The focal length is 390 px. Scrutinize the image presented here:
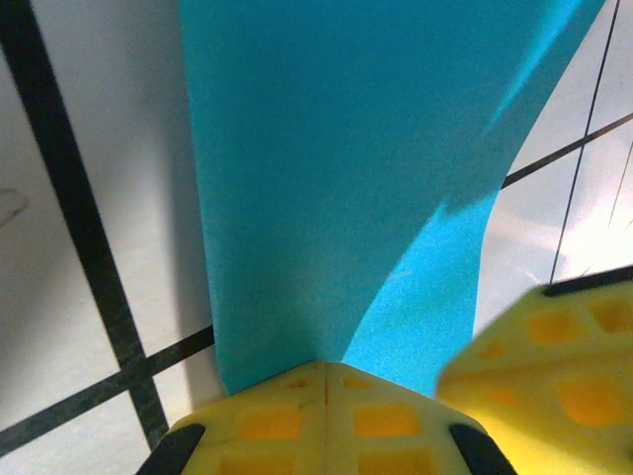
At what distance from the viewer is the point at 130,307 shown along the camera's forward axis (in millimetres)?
58

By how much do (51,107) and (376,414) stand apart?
0.068 meters

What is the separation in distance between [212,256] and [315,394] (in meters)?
0.033

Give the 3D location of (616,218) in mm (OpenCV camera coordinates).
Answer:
(218, -16, 279)

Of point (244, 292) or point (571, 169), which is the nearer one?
point (244, 292)

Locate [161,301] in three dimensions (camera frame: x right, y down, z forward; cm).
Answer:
(-2.4, 1.0, 6.1)

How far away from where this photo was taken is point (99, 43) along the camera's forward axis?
45mm

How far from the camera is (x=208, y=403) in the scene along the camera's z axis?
74 millimetres

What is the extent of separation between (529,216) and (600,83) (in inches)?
2.74

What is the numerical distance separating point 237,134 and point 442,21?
0.180ft

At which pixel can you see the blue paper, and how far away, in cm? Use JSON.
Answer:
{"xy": [336, 168], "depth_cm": 7.6}

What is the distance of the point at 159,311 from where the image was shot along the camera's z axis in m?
0.061

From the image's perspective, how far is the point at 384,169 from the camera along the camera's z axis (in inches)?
3.37

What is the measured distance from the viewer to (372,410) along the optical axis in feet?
0.233

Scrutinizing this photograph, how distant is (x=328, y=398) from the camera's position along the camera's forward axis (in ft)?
0.238

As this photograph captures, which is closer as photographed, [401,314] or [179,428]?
[179,428]

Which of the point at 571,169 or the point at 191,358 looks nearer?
the point at 191,358

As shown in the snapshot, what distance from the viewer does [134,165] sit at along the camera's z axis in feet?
0.170
